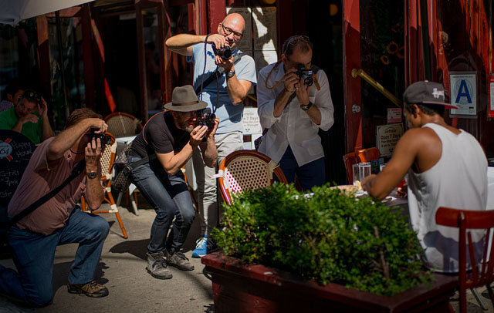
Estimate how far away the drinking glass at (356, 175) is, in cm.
414.1
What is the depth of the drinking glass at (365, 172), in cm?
405.1
